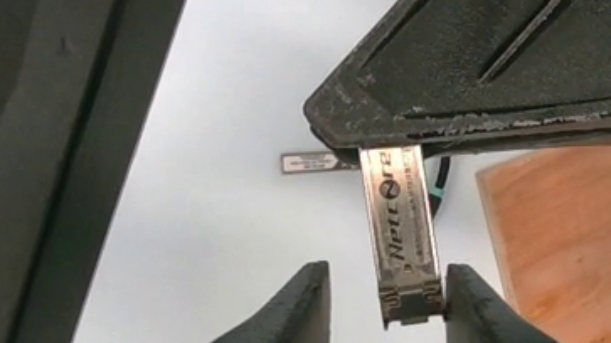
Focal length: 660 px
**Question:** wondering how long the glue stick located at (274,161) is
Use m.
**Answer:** not in view

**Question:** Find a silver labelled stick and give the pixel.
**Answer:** (401,231)

